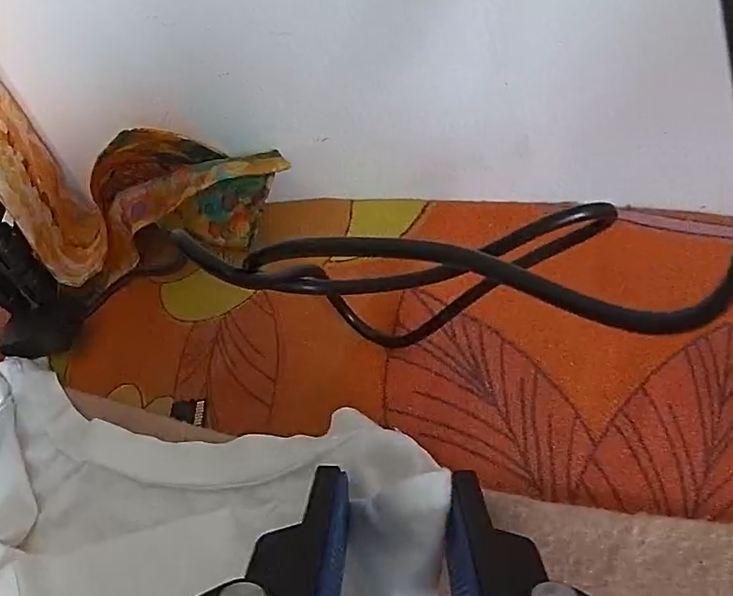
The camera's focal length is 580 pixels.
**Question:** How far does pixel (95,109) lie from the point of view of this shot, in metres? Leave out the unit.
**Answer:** 0.210

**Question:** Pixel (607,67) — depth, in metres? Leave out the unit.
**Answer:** 0.127

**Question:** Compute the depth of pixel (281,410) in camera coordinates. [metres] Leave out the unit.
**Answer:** 0.167

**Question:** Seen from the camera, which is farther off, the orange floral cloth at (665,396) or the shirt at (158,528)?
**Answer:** shirt

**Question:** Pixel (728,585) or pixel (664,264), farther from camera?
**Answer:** pixel (664,264)

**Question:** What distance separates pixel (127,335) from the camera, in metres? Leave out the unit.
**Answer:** 0.215

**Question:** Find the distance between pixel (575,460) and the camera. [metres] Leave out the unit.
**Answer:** 0.122

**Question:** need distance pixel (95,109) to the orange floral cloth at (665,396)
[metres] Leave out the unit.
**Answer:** 0.225

